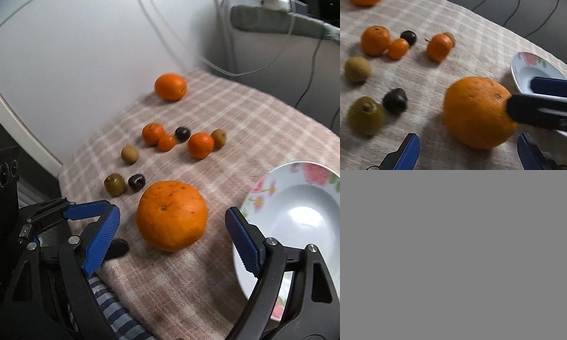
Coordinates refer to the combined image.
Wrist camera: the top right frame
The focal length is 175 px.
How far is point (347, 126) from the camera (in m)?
0.127
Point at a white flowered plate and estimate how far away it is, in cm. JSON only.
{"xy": [520, 69], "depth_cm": 27.9}
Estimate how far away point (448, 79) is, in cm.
22.2
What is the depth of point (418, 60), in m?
0.222
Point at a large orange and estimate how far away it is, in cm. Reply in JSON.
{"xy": [479, 111], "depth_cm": 14.0}
